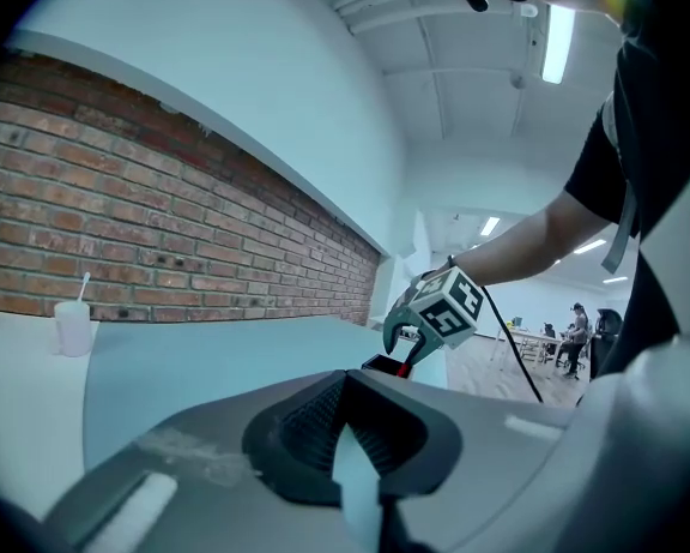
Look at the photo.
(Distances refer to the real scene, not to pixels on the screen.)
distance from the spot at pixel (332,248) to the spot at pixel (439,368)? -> Around 902 mm, point to point.
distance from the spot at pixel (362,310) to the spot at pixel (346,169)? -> Around 1280 mm, point to point.
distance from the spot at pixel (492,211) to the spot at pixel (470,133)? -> Around 1059 mm, point to point.
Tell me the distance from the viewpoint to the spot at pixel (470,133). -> The depth is 1635 mm.
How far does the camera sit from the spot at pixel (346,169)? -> Estimated at 956 mm.
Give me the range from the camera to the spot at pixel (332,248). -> Roughly 1186 mm from the viewpoint.
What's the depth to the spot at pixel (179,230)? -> Depth: 434 mm.
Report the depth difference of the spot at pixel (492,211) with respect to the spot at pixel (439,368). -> About 947 mm further away.
